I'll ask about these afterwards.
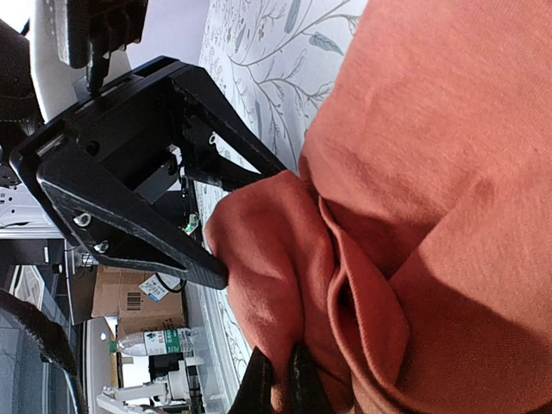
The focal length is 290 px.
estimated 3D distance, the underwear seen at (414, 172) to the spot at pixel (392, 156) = 0.6 centimeters
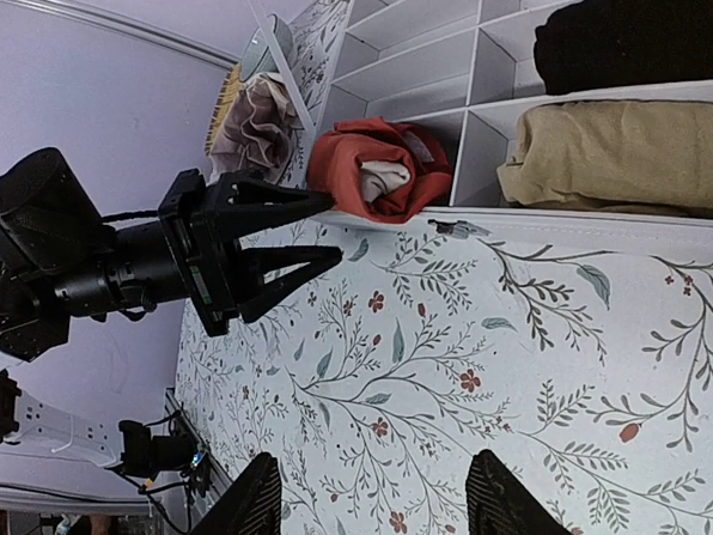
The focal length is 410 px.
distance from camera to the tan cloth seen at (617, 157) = 13.5 centimeters
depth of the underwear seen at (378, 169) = 22.3 centimeters
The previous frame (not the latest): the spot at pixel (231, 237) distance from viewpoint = 9.7 centimeters
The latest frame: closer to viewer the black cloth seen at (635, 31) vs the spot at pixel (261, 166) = the black cloth seen at (635, 31)
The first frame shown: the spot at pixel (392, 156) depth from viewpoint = 6.3 centimeters
